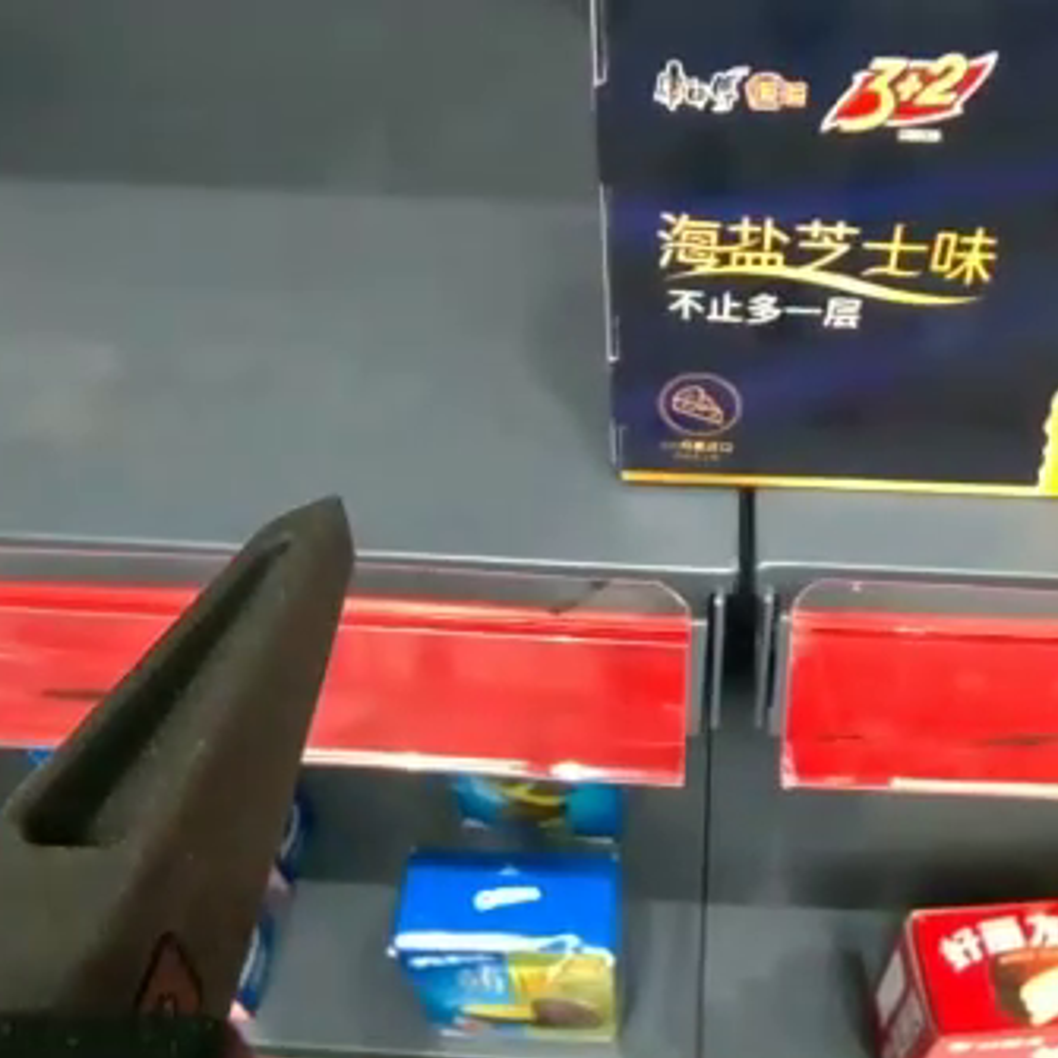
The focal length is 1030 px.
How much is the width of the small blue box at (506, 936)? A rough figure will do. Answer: 10 cm
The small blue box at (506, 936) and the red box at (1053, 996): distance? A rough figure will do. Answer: 24 cm
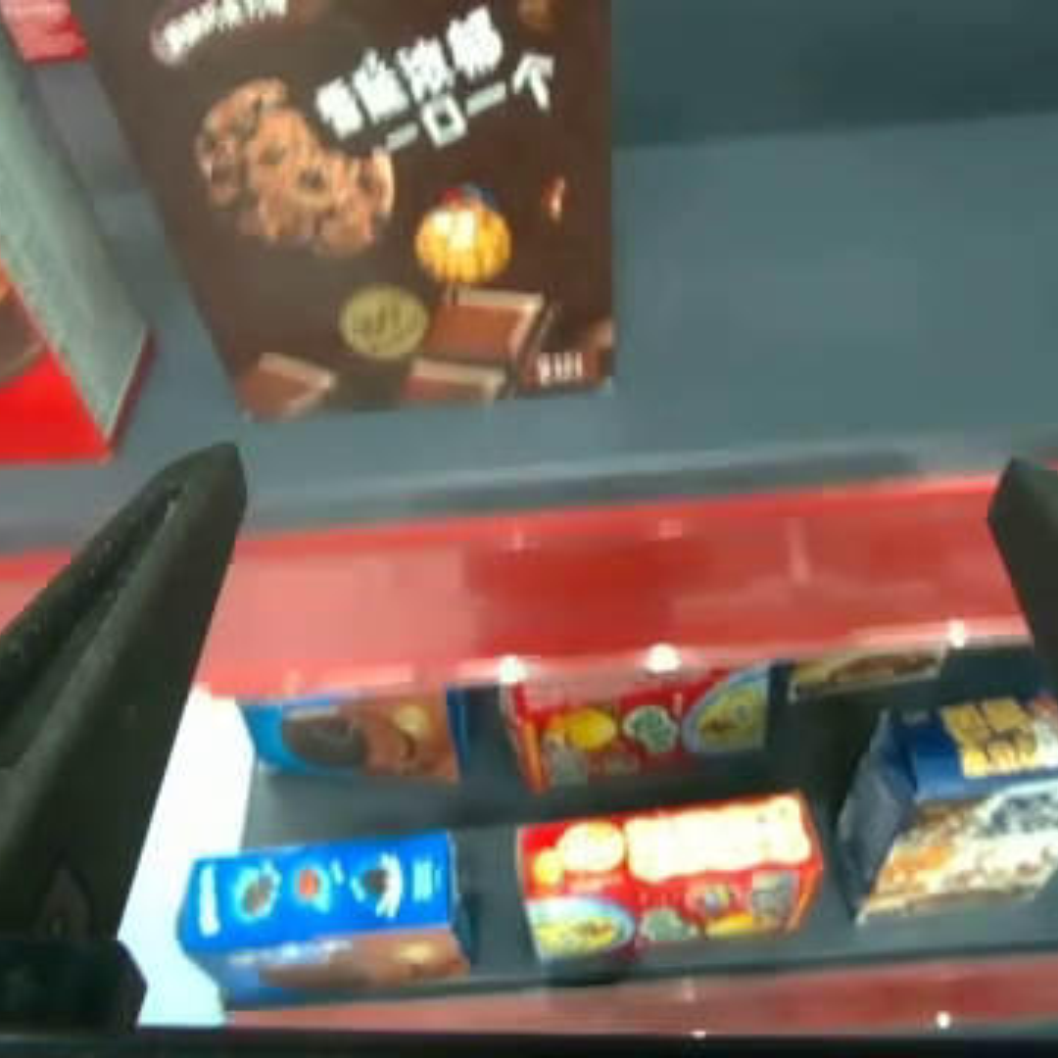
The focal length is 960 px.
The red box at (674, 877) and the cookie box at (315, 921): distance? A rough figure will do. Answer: 16 cm
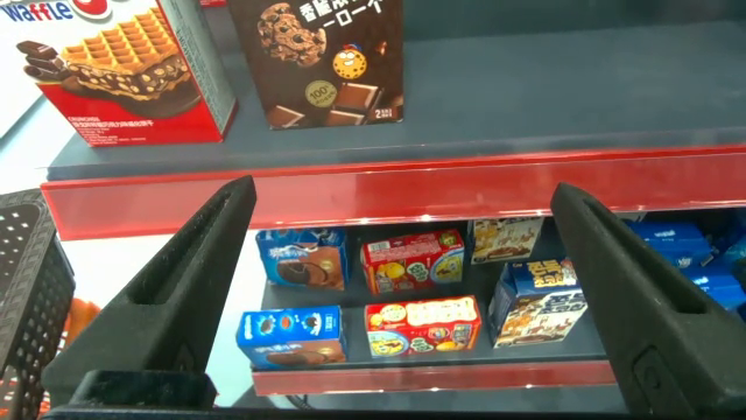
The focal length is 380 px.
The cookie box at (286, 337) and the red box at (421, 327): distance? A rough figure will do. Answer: 16 cm
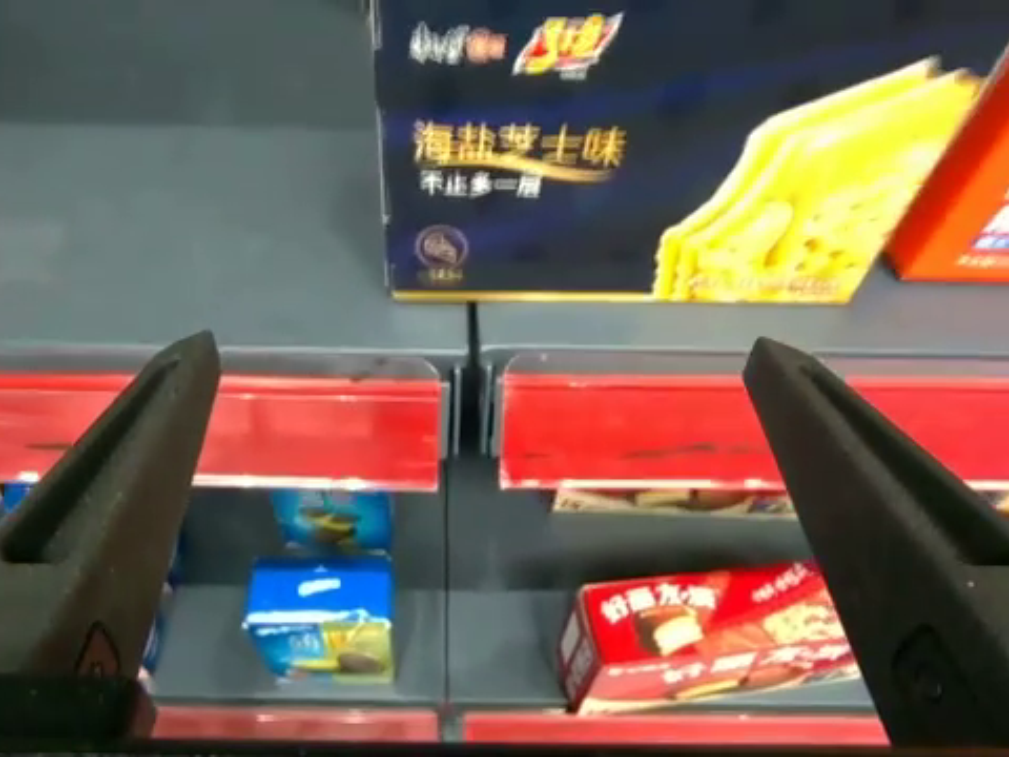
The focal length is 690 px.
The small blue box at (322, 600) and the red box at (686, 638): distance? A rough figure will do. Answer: 24 cm
